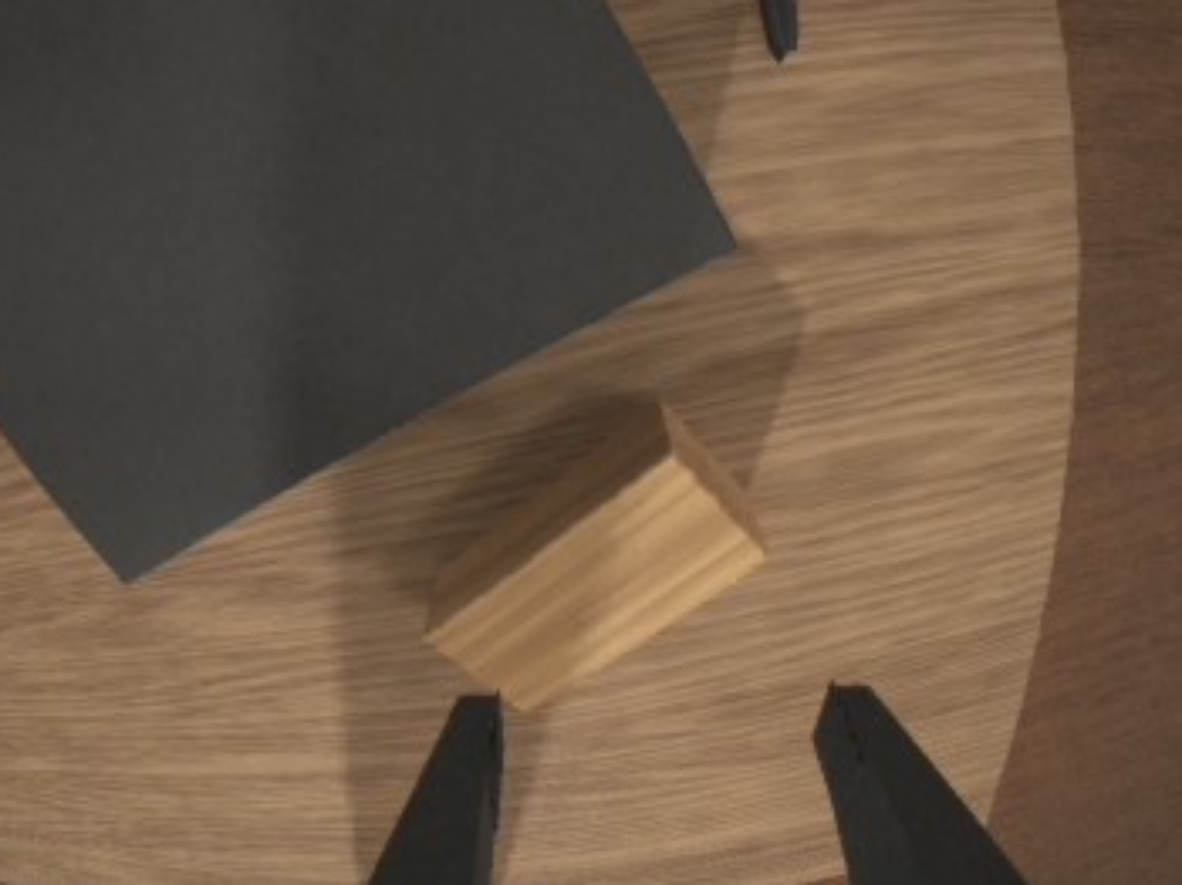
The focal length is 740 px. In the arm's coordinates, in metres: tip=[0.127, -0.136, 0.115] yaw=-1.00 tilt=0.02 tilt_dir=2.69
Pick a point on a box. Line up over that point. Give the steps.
Box: at (207, 72)
Where the gripper would land: (637, 491)
Error right in the image ≈ -0.077 m
Error up in the image ≈ 0.092 m
Image right, in the arm's axes = (cos(yaw), sin(yaw)) = (cos(-1.00), sin(-1.00)) = (0.540, -0.841)
Image up, in the arm's axes = (-sin(yaw), cos(yaw)) = (0.841, 0.540)
Move = error right · image right + error up · image up = -0.077 · (0.540, -0.841) + 0.092 · (0.841, 0.540) = (0.036, 0.114) m
New position = tip + move = (0.127, -0.136) + (0.036, 0.114) = (0.163, -0.022) m
Length of the move = √(0.036² + 0.114²) = 0.120 m
Lined up before the move (within 0.02 m)? 0.120 ≥ 0.02, so no
